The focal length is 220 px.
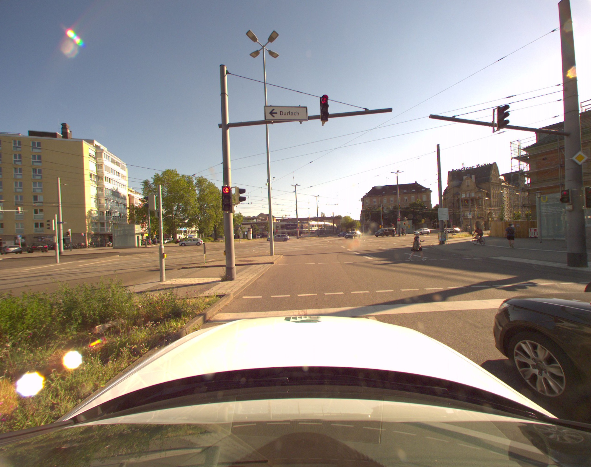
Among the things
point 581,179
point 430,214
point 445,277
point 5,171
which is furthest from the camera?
point 430,214

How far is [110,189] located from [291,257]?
62.1 m

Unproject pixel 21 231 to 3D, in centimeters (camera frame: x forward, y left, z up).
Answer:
(3878, 4872, 18)

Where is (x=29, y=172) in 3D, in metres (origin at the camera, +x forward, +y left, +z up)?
(44.46, 54.30, 11.90)

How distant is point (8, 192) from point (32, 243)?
1047 cm

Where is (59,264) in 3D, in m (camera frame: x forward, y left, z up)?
(15.56, 16.91, -2.24)

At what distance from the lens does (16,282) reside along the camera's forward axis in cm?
895

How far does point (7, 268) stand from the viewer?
15.1m

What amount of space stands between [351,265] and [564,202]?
29.2 ft

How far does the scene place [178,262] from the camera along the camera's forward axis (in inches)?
559

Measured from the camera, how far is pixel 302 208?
3389 centimetres

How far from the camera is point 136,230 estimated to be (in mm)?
40422

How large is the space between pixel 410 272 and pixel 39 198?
2695 inches

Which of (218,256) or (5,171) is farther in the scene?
(5,171)

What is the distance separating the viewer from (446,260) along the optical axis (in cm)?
1168

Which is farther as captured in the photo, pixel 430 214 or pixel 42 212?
pixel 430 214

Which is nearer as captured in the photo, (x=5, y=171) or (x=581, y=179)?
(x=581, y=179)

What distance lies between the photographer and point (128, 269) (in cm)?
1184

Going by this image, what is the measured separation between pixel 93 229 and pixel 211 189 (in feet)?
103

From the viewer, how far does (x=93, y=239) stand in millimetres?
49799

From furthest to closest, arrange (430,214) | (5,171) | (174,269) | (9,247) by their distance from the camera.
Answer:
1. (430,214)
2. (5,171)
3. (9,247)
4. (174,269)

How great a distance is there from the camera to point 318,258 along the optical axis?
14.0 m

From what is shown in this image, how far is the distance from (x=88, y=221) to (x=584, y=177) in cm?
8037
